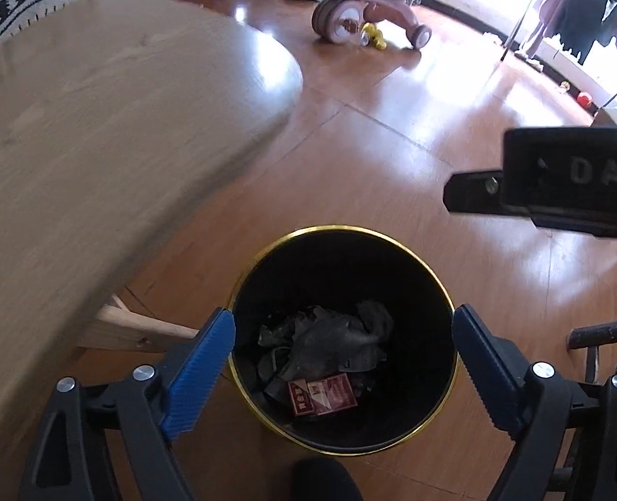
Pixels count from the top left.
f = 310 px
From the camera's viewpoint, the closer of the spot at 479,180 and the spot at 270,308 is the spot at 479,180.
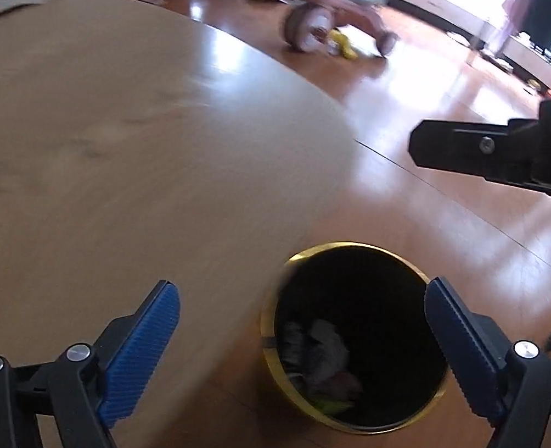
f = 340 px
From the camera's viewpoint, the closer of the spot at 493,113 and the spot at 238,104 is the spot at 238,104.
